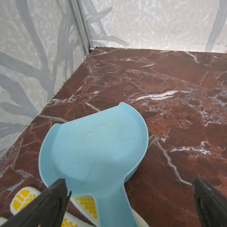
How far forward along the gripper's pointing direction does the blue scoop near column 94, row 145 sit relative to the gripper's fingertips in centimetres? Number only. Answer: 8.6
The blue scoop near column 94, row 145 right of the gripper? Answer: No
